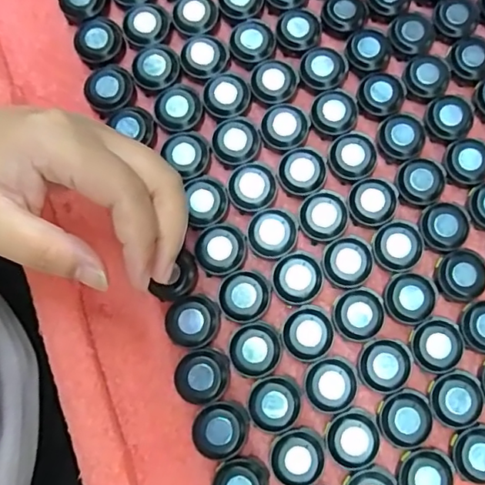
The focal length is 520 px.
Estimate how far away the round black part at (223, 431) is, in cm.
28.3
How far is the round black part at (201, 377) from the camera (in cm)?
28.8
